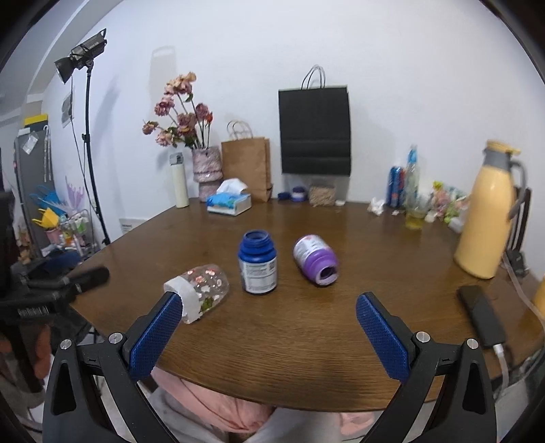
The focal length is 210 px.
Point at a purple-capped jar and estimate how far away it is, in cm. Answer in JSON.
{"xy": [315, 257], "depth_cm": 34.3}
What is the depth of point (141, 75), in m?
0.786
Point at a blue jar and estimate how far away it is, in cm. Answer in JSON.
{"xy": [256, 253], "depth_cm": 31.5}
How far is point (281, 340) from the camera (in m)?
0.254
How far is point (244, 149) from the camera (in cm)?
80.4
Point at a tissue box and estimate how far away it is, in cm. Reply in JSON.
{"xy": [222, 203], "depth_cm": 70.8}
